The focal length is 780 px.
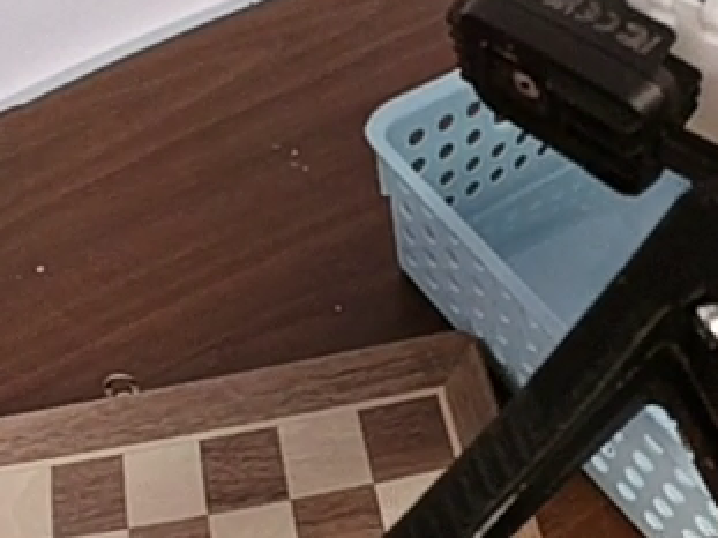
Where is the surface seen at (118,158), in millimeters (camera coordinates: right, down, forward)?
(-133, -60, 414)

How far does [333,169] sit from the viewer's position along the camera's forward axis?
0.397 meters

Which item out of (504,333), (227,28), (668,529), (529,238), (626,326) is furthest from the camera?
(227,28)

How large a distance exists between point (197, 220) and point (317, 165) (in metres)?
0.068

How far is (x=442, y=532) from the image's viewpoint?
0.374ft

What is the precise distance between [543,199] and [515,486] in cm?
27.2

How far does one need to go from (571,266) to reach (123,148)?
0.249 metres

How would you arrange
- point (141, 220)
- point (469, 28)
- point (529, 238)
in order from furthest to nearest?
point (141, 220)
point (529, 238)
point (469, 28)

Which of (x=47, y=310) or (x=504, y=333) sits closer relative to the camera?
(x=504, y=333)

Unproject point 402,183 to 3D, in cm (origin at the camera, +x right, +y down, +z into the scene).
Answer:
(1.6, -3.1, 28.2)

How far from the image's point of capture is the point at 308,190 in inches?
15.34

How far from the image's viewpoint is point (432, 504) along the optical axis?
116 millimetres

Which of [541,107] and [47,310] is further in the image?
[47,310]

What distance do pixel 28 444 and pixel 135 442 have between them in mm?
47

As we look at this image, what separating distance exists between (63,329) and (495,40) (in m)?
0.267

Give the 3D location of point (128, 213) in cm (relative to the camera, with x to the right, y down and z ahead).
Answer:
(-11.9, -2.8, 38.9)

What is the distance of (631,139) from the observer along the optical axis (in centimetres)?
14.3

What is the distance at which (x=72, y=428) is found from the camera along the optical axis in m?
0.292

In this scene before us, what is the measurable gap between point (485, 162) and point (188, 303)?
0.492 feet

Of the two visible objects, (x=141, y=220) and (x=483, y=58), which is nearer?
(x=483, y=58)

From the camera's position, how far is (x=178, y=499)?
0.891 feet

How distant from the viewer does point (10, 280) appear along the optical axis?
369 mm

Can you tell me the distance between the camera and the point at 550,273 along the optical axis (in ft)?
1.130
